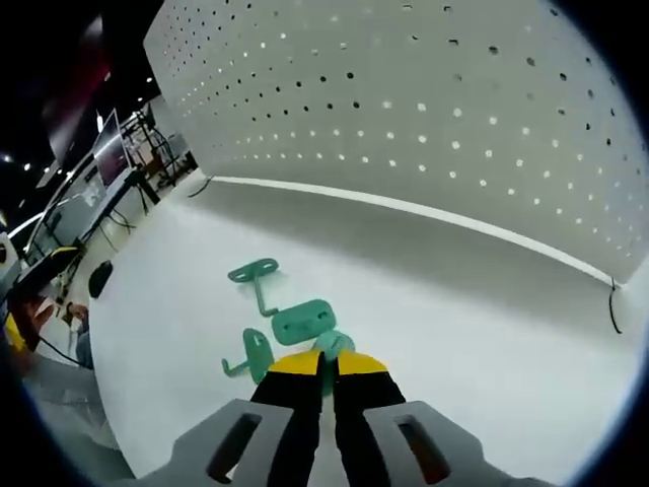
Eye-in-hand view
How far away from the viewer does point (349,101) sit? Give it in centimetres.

around 14 cm

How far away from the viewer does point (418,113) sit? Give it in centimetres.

around 12 cm

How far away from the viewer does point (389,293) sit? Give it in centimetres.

around 15 cm

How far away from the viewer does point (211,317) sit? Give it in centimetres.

around 17 cm

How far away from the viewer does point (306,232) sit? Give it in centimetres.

around 21 cm

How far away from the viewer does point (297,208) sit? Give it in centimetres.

around 23 cm

